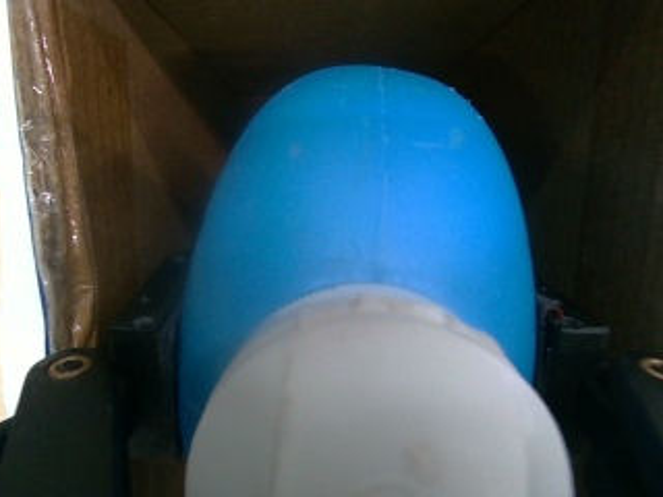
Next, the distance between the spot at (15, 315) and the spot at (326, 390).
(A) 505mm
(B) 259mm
B
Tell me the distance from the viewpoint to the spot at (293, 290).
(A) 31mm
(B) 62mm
B
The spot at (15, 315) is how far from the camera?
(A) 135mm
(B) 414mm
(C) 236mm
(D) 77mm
C
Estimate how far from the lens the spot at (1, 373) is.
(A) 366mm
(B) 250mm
B
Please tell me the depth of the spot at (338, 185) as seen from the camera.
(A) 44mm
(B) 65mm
B
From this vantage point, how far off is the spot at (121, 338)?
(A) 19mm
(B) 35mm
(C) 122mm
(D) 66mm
D
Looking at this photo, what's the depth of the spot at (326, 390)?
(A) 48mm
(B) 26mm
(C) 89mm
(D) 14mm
A
